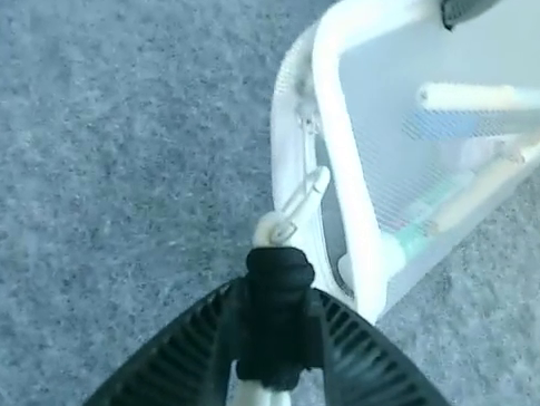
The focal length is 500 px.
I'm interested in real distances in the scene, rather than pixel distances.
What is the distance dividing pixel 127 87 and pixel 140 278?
0.08m

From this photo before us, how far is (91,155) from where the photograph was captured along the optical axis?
8.03 inches

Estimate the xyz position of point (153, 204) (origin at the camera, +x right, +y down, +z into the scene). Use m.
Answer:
(-0.046, 0.001, 0.204)

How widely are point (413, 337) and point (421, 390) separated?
0.449ft

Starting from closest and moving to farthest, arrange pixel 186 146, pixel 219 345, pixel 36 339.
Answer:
pixel 219 345, pixel 36 339, pixel 186 146

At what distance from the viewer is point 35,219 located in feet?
0.62

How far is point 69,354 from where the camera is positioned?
174 mm

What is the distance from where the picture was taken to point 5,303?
0.572ft

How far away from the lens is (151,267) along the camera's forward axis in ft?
0.64

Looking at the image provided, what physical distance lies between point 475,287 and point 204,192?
0.453 ft

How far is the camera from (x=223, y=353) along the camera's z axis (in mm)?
106

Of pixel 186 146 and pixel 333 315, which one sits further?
pixel 186 146

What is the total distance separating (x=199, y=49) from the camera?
240mm

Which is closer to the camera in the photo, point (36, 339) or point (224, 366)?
point (224, 366)

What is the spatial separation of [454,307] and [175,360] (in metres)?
0.17

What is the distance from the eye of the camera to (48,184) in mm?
194

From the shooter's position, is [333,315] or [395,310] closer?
[333,315]

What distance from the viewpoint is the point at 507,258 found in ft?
0.83

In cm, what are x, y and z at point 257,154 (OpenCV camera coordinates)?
(-0.6, -2.2, 22.8)

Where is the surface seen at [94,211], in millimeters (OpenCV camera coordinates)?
(-66, 3, 196)

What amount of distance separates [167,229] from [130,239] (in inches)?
0.56

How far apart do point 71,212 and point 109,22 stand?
0.301ft

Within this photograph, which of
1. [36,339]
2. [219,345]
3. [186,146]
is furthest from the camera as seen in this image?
[186,146]
